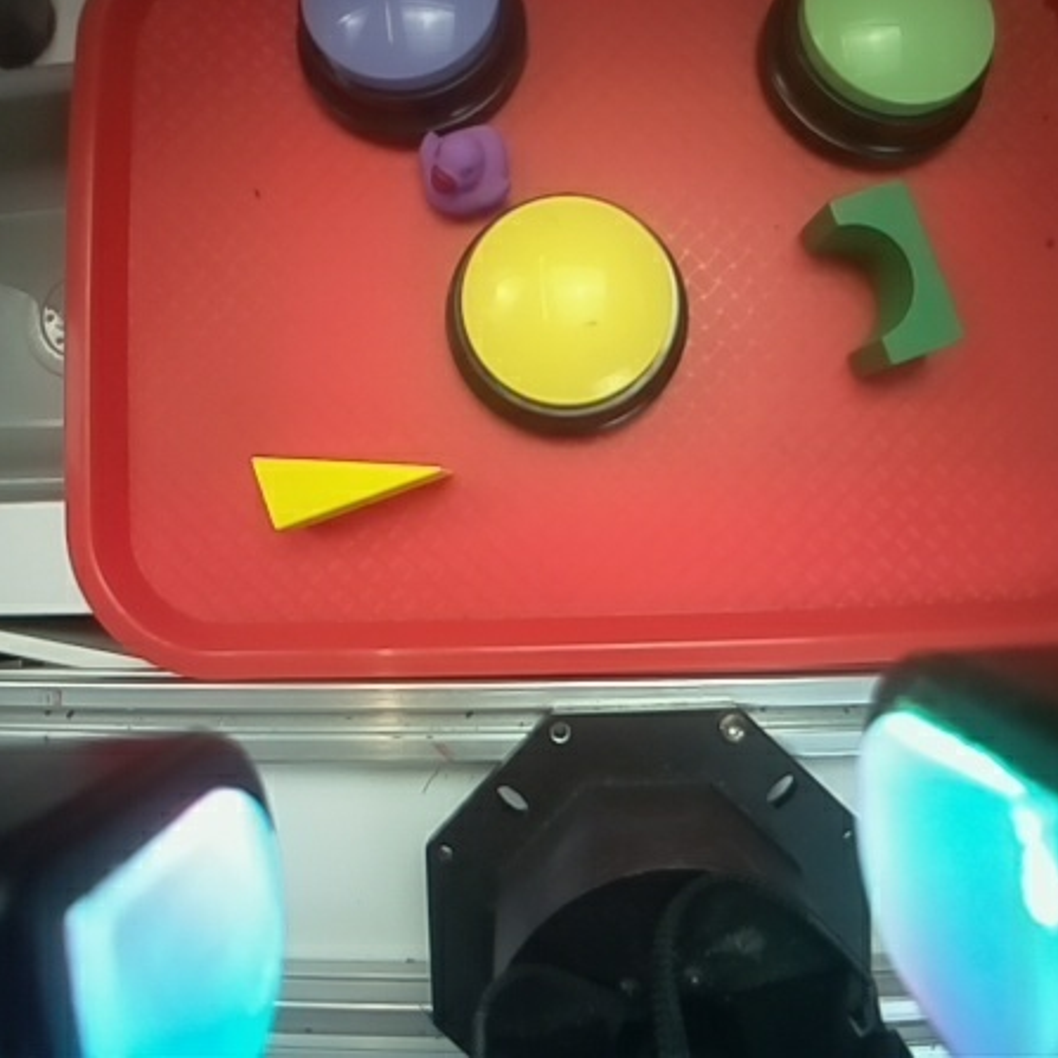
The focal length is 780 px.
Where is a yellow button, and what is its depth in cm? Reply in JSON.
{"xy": [569, 306], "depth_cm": 25.9}
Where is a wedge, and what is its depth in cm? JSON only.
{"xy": [342, 491], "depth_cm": 26.4}
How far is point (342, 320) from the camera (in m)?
0.292
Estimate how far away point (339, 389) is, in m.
0.292
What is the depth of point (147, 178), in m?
0.294
